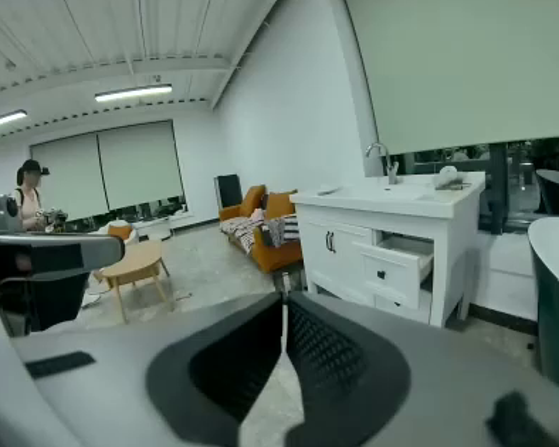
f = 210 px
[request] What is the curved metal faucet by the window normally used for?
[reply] It is used to run water into a sink for washing.
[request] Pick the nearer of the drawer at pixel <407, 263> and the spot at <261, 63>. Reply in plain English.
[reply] The drawer at pixel <407, 263> and the spot at <261, 63> differ in depth, and the closer of them is the drawer at pixel <407, 263>.
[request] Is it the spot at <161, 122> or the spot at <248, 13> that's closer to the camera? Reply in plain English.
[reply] Between the spot at <161, 122> and the spot at <248, 13>, the lens is nearest to the spot at <248, 13>.
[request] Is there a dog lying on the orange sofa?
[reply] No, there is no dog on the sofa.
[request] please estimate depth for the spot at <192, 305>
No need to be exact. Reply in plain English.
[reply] The estimated depth of the spot at <192, 305> from the camera is 180 centimeters.
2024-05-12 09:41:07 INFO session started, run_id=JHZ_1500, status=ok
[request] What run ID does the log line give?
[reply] JHZ_1500
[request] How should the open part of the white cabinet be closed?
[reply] Push the front of the open drawer gently and evenly until it slides all the way in.
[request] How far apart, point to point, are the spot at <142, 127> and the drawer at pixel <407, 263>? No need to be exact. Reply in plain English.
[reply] Straight-line distance, the spot at <142, 127> to the drawer at pixel <407, 263>: 545 centimeters.
